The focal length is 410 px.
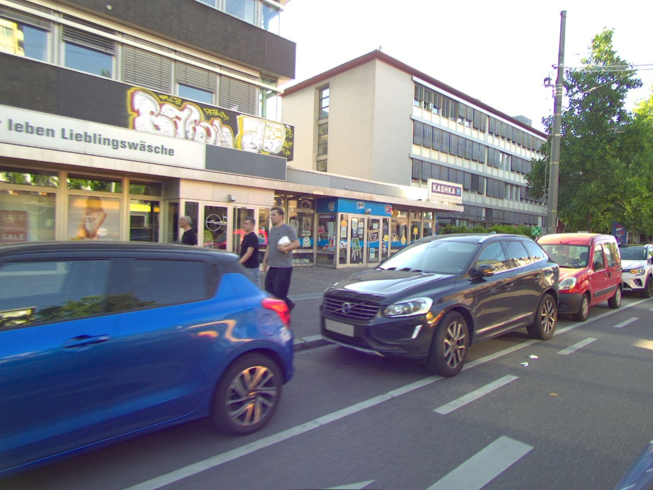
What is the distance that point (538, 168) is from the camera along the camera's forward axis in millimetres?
26515

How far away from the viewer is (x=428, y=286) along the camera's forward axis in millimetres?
4572

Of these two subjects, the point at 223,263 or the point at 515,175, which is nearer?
the point at 223,263

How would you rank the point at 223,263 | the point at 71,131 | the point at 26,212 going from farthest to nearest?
the point at 26,212 > the point at 71,131 > the point at 223,263

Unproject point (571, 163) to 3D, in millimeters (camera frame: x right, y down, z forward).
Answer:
(15340, -4885, 24895)

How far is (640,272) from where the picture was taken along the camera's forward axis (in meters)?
11.6

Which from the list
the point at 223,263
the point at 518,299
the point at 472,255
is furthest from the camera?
the point at 518,299

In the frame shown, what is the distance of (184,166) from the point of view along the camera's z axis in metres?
11.8

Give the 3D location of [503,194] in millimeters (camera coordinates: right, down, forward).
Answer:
(20813, -5665, 46851)

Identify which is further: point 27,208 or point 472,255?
point 27,208

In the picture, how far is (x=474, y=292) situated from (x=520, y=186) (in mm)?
51012

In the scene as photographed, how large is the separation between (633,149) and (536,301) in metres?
24.6

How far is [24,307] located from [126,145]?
337 inches

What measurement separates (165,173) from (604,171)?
80.8 ft

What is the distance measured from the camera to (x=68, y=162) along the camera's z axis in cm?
994

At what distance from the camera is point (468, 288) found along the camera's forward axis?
16.0 feet

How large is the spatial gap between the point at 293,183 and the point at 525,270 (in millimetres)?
9581

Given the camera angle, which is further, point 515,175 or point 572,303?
point 515,175

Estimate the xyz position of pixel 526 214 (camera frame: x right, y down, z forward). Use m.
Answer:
(25.52, -3.80, 50.88)

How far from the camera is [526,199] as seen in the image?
50978 mm

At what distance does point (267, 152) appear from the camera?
13773mm

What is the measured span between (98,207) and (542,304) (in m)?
11.5

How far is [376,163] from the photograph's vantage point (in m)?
32.7
